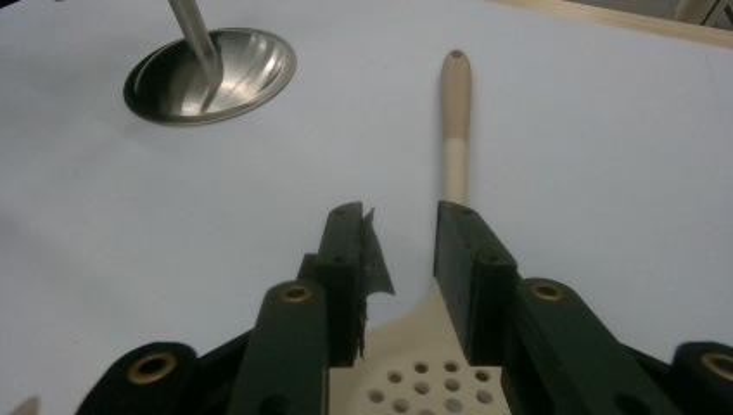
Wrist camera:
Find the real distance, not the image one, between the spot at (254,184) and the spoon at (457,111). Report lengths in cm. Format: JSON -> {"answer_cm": 14.9}
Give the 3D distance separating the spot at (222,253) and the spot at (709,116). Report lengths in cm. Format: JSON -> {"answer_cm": 34.3}
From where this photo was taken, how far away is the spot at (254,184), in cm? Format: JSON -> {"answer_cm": 25.0}
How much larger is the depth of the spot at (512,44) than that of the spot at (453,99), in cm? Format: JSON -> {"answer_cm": 6.2}
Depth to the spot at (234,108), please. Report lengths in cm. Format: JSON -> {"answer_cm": 29.6}
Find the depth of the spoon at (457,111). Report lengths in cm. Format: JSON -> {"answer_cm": 26.6}
